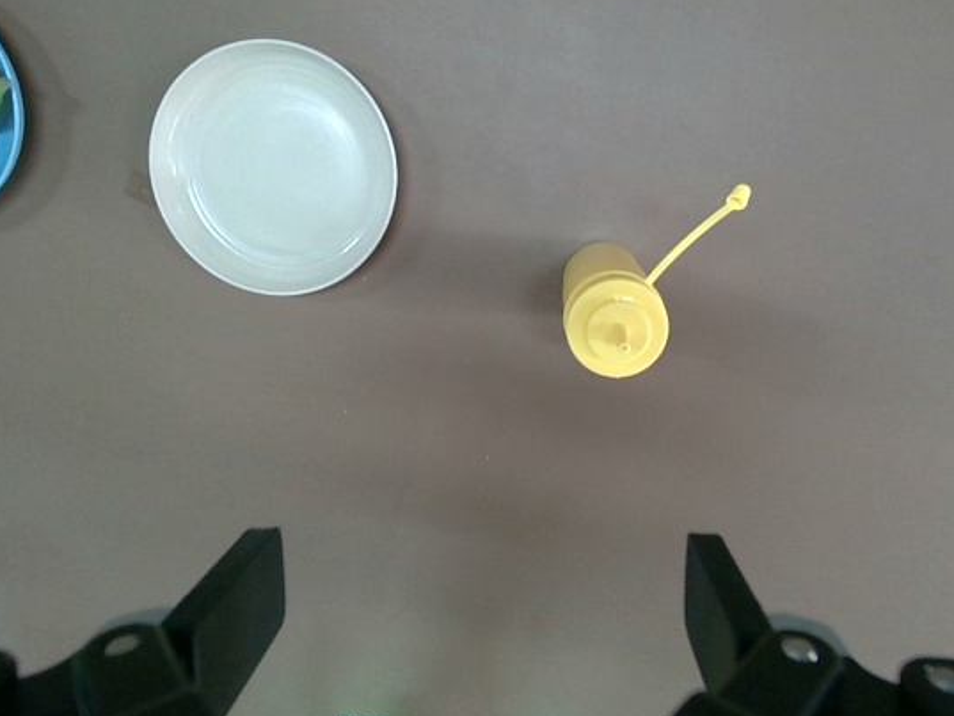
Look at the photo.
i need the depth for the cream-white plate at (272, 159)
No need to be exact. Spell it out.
Fifty-six centimetres
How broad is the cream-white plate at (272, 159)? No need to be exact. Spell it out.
Twenty centimetres
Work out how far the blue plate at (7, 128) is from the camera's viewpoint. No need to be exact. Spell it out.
Fifty-five centimetres
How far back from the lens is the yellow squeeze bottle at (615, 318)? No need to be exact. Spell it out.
Forty-one centimetres
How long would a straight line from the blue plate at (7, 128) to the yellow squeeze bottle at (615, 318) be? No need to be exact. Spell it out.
Fifty-two centimetres
